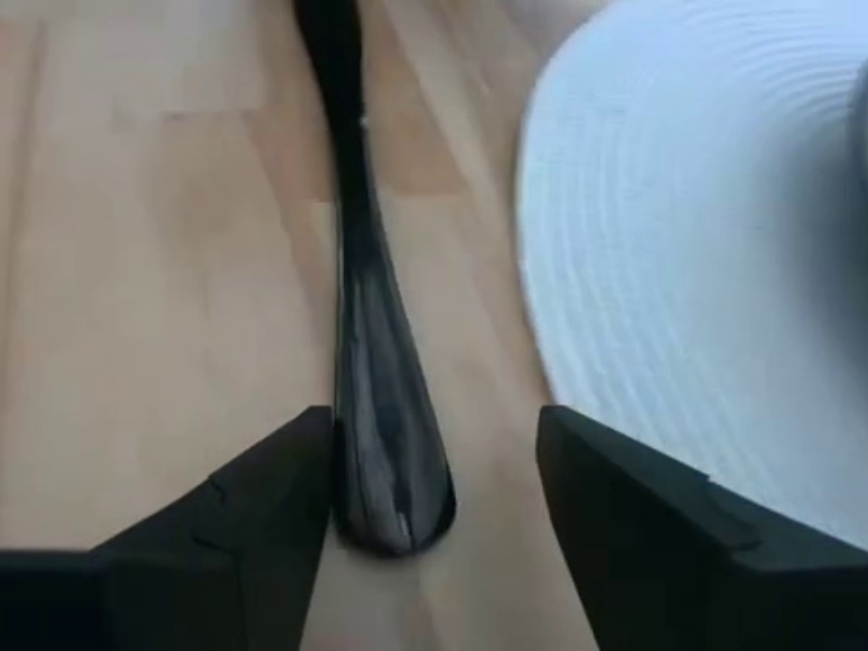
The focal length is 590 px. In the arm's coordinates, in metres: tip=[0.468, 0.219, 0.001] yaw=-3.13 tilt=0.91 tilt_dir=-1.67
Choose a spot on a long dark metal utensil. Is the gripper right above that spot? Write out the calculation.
Long dark metal utensil: at (375, 407)
Spot straight below the gripper: (429, 439)
Offset right in the image ≈ -0.011 m
Offset up in the image ≈ 0.005 m
Image right, in the arm's axes = (cos(yaw), sin(yaw)) = (cos(-3.13), sin(-3.13)) = (-1.000, -0.012)
Image up, in the arm's axes = (-sin(yaw), cos(yaw)) = (0.012, -1.000)
Move = offset right × image right + offset up × image up = -0.011 × (-1.000, -0.012) + 0.005 × (0.012, -1.000) = (0.011, -0.005) m
Goal = tip + move = (0.468, 0.219) + (0.011, -0.005) = (0.479, 0.214) m
Distance to move = √(0.011² + (-0.005)²) = 0.012 m
Lined up (within 0.02 m)? 0.012 < 0.02, so yes
